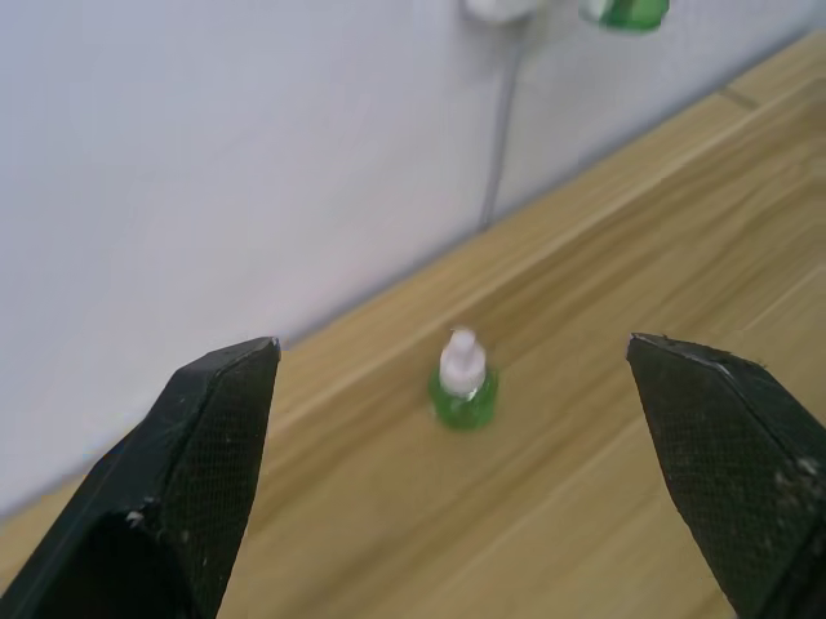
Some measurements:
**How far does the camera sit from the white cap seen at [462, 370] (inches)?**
Approximately 11.2 inches.

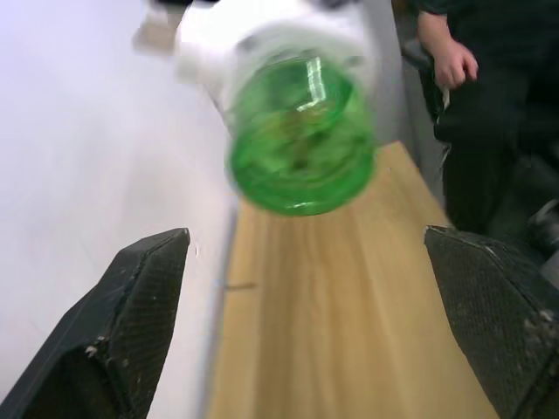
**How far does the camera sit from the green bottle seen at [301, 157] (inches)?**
Approximately 4.1 inches.

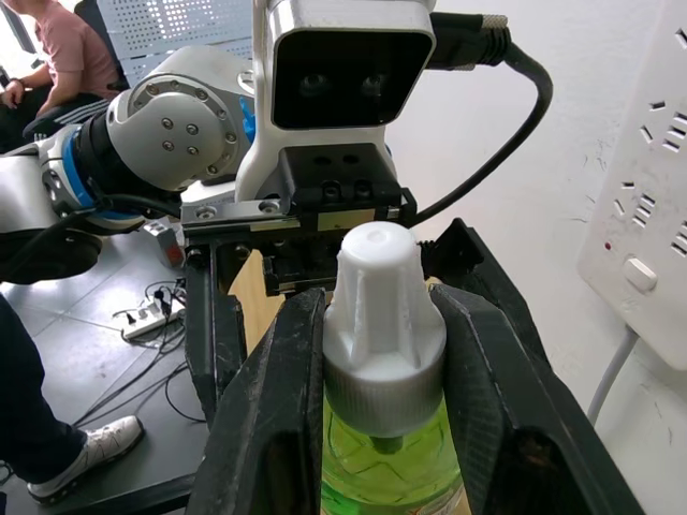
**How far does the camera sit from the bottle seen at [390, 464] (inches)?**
Approximately 3.8 inches.

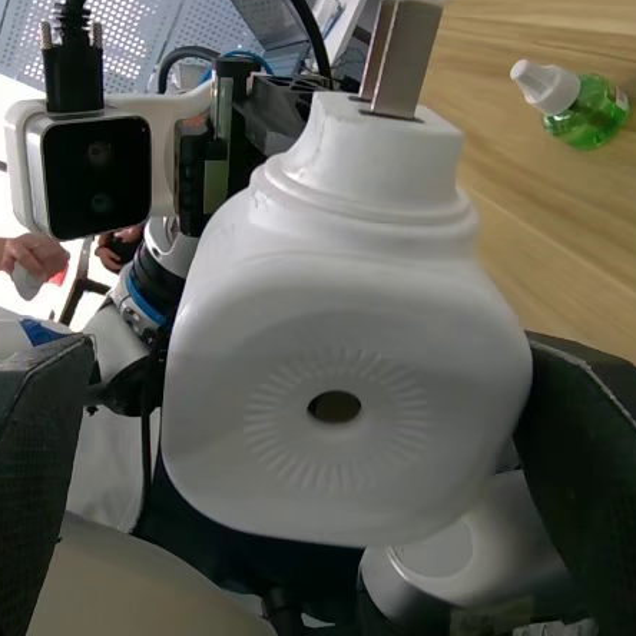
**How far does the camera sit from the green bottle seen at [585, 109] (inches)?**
Approximately 14.0 inches.

